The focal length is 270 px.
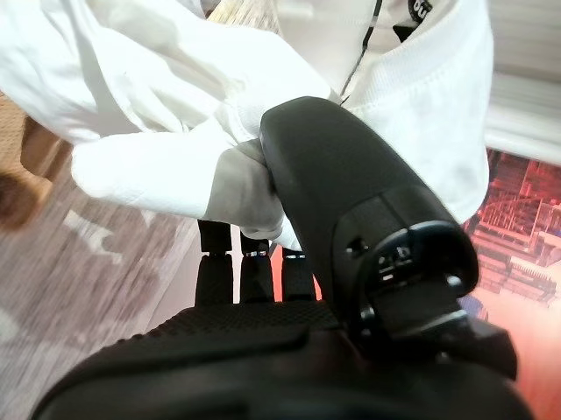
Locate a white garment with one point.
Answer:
[174, 114]

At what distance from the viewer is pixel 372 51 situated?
121.92 inches
